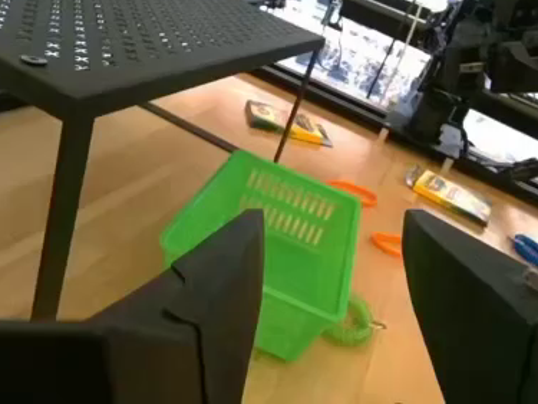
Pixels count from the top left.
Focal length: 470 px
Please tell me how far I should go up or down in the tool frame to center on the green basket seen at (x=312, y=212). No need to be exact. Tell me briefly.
Move 13 centimeters down.

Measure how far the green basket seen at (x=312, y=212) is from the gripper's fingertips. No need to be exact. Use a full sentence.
The green basket seen at (x=312, y=212) is located 28 centimeters from the end effector's fingertips.

